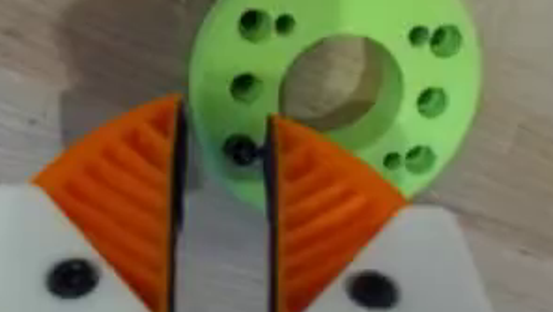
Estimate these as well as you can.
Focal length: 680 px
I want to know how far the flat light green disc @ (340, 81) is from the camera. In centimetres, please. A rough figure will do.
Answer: The flat light green disc @ (340, 81) sits 22 cm from the camera.
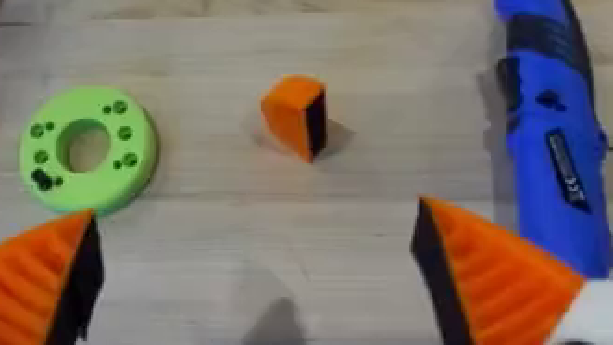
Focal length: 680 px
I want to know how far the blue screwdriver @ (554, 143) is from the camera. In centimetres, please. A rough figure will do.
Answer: The blue screwdriver @ (554, 143) sits 40 cm from the camera.
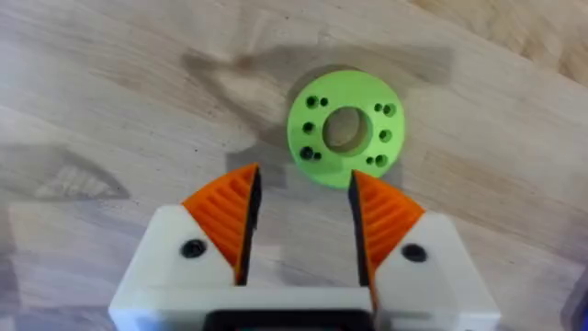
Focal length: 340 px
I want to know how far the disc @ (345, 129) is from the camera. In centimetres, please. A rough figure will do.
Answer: The disc @ (345, 129) sits 27 cm from the camera.
